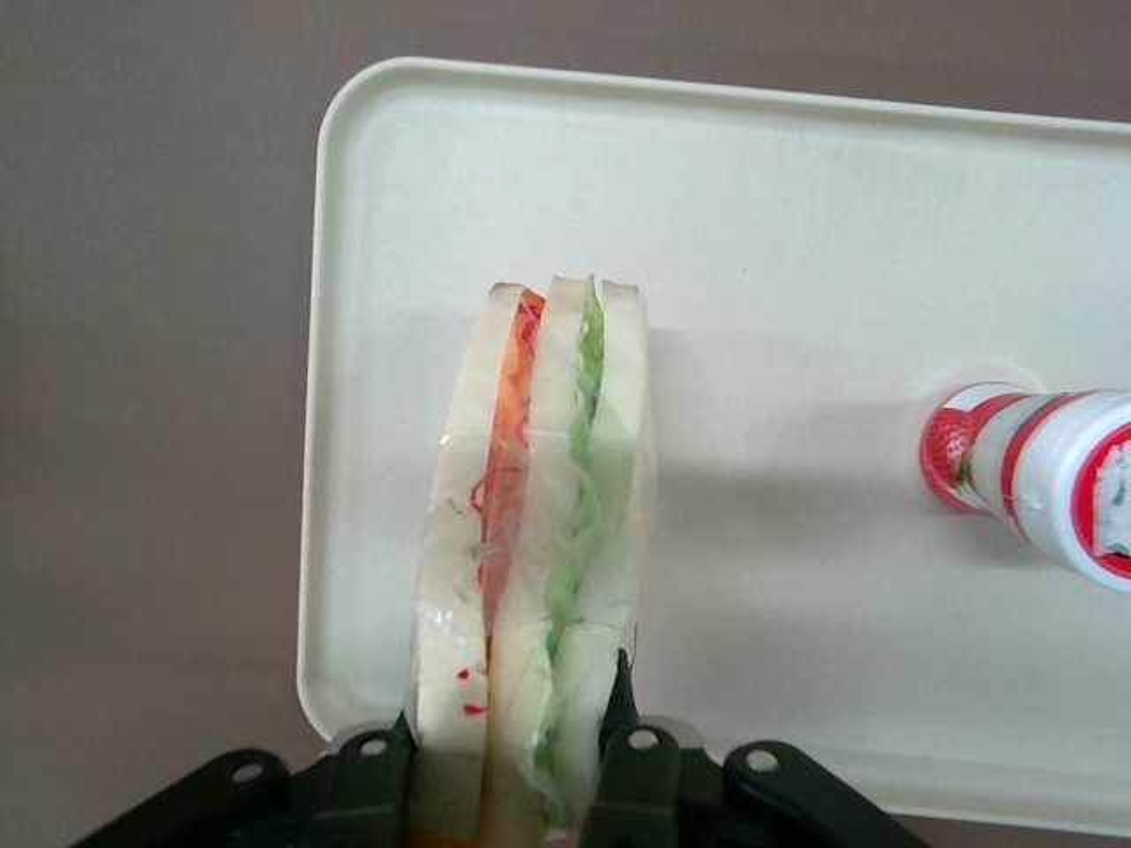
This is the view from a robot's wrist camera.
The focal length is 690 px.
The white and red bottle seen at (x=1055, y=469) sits 7.0 inches from the camera.
